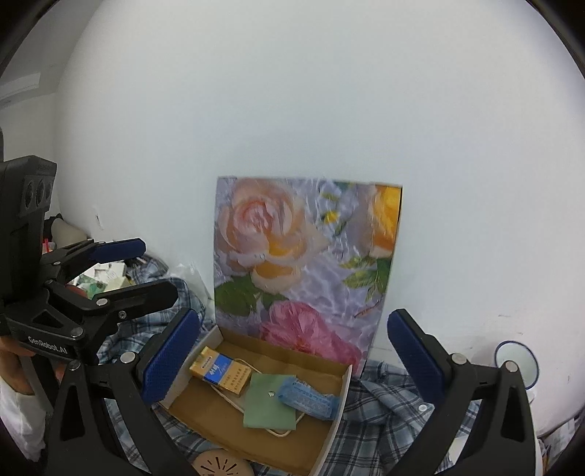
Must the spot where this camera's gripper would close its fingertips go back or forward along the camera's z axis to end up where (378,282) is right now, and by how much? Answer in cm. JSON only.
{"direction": "forward", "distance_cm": 14.2}

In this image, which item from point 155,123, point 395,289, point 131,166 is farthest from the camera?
point 131,166

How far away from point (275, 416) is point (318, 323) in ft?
0.494

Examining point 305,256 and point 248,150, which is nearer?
point 305,256

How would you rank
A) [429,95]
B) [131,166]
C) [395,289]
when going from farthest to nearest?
[131,166] > [395,289] > [429,95]

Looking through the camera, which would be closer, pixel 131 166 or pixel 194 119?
pixel 194 119

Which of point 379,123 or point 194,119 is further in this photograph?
point 194,119

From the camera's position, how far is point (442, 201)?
250mm

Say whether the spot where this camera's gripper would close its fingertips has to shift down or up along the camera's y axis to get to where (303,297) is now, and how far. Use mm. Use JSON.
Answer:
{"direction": "down", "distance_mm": 41}

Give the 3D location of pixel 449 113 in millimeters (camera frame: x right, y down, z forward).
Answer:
(206, -172, 203)

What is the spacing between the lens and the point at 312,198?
297 mm

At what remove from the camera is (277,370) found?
32.4 centimetres

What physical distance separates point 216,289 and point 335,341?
236 mm

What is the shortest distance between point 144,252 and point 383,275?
0.278 meters

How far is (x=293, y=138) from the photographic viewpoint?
11.98 inches

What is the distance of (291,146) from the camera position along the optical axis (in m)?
0.310

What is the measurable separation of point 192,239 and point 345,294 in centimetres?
35.6

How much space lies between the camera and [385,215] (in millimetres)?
257

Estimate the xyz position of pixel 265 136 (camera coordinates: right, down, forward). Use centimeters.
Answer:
(-4.1, -16.9, 32.0)

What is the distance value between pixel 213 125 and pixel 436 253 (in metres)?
0.426

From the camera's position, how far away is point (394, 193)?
24.9 cm

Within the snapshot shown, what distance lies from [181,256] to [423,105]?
1.881 ft

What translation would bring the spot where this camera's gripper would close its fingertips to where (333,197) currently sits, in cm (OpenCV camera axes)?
(5.3, -9.8, 15.5)

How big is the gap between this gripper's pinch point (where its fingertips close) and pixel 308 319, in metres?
0.210

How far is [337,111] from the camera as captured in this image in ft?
0.871

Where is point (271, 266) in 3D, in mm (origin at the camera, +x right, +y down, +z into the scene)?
(-31, 33, 341)

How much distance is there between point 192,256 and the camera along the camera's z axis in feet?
1.621
